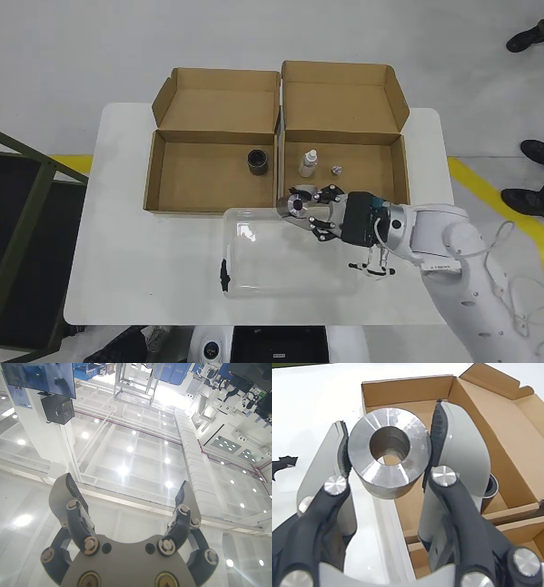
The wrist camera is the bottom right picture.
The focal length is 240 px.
Q1. Looking at this photo, what's the depth of the spot at (367,518)? Round it. Say it as you would aloud.
A1. thirty-nine centimetres

Q2. how far away is the spot at (409,537) from the camera in this shot
Round it. Say it as you would aloud.
A2. thirty-two centimetres

Q3. Tell me how far into the scene the spot at (291,510) sits, measured from the camera. Round it. Say it as you would aloud.
A3. thirty-nine centimetres

